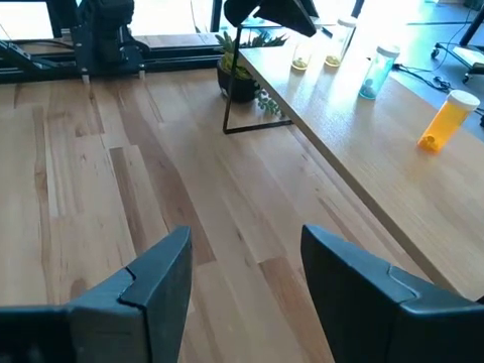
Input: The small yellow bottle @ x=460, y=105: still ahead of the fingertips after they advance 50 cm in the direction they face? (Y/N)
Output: N
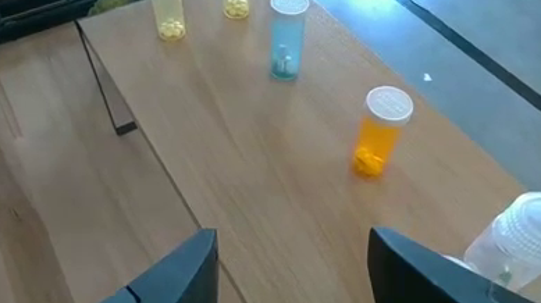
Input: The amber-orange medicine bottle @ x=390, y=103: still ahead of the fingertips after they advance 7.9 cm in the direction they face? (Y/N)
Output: Y
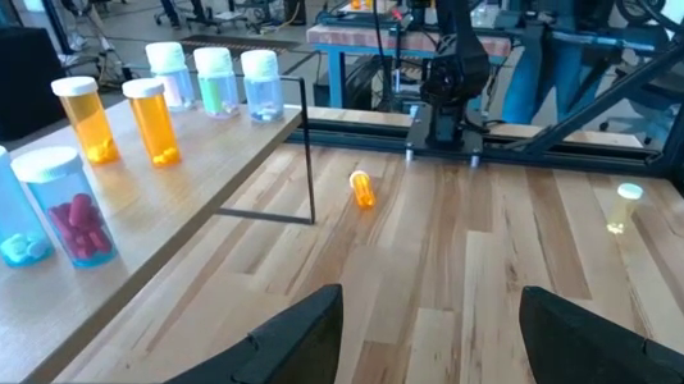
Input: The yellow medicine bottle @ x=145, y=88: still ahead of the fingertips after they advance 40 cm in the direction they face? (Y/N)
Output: N
